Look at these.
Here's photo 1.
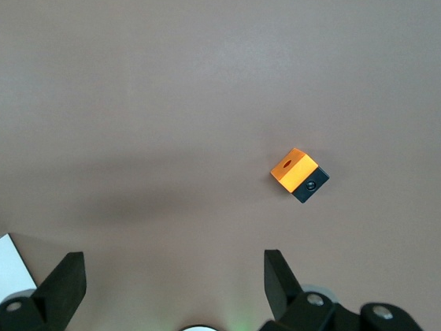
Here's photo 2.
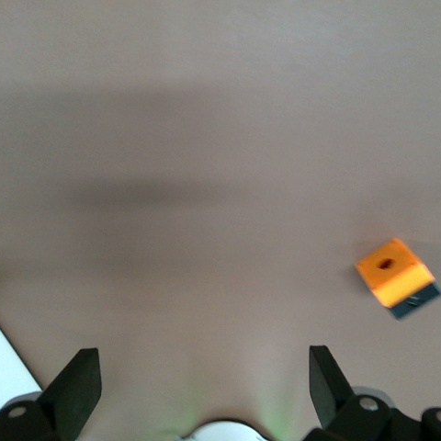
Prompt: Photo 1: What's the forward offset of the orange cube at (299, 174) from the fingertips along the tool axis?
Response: roughly 39.0 centimeters

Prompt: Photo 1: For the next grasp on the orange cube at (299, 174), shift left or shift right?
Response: right

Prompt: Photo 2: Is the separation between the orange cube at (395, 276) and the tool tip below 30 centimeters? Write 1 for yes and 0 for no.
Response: 0

